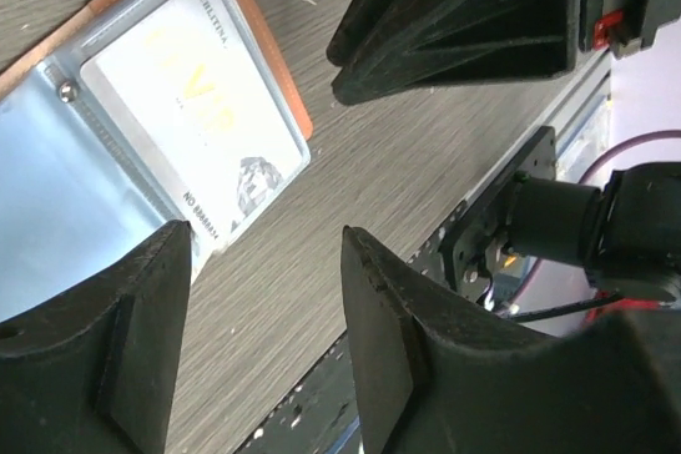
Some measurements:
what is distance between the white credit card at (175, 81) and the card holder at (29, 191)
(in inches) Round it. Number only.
2
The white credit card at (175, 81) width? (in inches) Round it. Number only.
2
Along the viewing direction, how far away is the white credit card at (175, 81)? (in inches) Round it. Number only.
7
